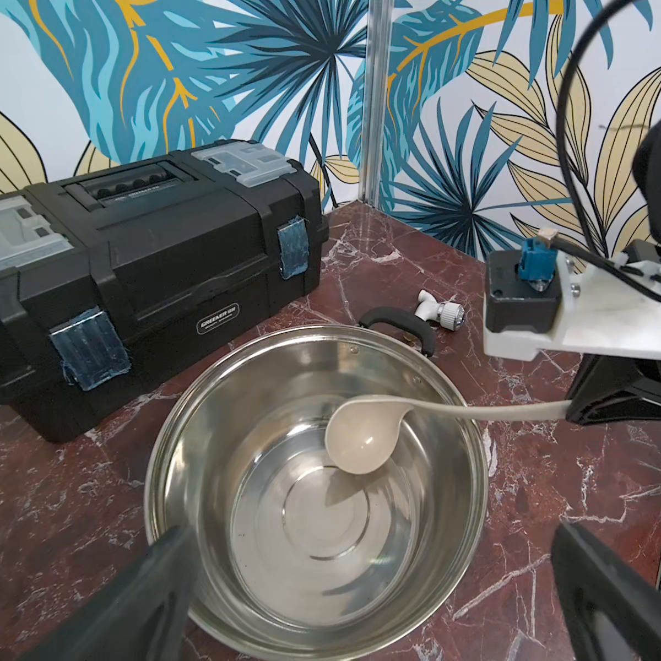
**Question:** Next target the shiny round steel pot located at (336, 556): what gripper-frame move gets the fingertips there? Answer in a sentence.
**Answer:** The end effector reaches the shiny round steel pot with its fingertips after moving 3.5 cm to the left, 24.9 cm down and 15.9 cm forward.

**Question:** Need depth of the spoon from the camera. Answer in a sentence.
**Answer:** From the lens, the spoon is about 38.5 cm away.

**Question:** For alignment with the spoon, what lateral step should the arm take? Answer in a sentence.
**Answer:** The side offset from the fingertips to the spoon works out to 0.9 cm to the left.

